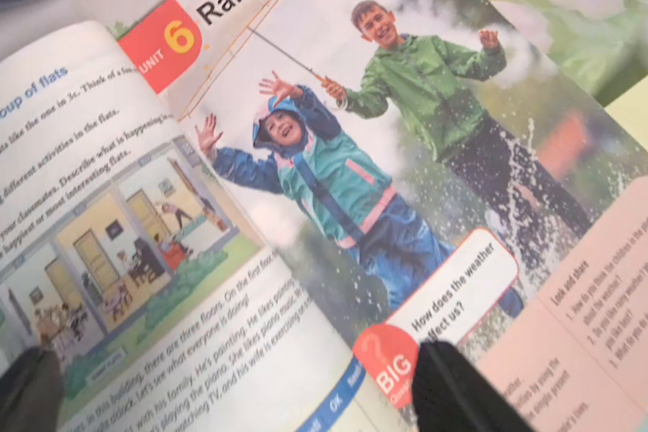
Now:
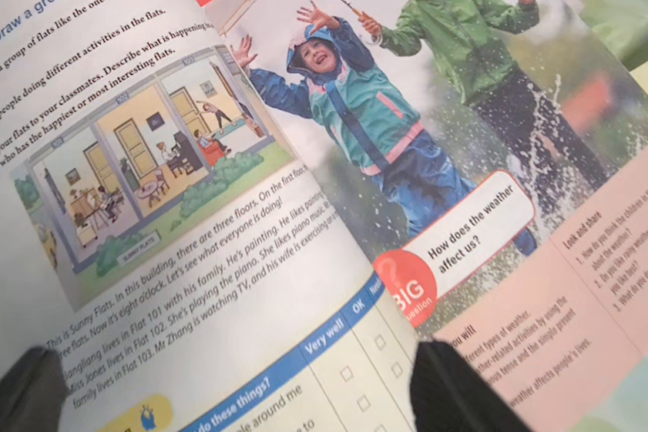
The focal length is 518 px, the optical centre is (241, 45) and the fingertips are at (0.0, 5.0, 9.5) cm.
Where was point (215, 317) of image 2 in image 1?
out of view
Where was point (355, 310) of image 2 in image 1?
[333, 408]
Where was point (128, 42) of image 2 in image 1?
[82, 150]
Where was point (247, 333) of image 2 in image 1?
out of view
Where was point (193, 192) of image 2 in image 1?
[157, 300]
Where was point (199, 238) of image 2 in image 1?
[166, 349]
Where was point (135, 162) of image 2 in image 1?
[97, 274]
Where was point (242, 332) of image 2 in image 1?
out of view
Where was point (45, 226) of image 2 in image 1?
[12, 349]
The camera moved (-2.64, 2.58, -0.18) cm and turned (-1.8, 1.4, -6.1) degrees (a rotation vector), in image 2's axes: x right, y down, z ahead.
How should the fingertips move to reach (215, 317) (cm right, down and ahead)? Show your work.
Same point in image 1: out of view, so can't triangulate
Estimated depth: about 20.0 cm
Right of the camera: about -1.0 cm
Down from the camera: about 9.8 cm
From the fingertips = (right, down, depth) - fingertips = (-1.0, 9.8, 20.0) - (0.0, 5.0, 9.5) = (-1.0, 4.8, 10.5) cm
Between the fingers? no
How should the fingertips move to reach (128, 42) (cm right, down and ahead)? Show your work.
Same point in image 1: (82, 150)
Lens distortion: small, but non-square pixels can throw off triangulation
Estimated depth: about 24.1 cm
Right of the camera = (x - centre x) * depth / focal length = (128 - 241) * 24.1 / 518 = -5.3 cm
Down from the camera = (y - centre y) * depth / focal length = (42 - 45) * 24.1 / 518 = -0.1 cm
From the fingertips = (right, down, depth) - fingertips = (-5.3, -0.1, 24.1) - (0.0, 5.0, 9.5) = (-5.3, -5.1, 14.6) cm
Between the fingers? no
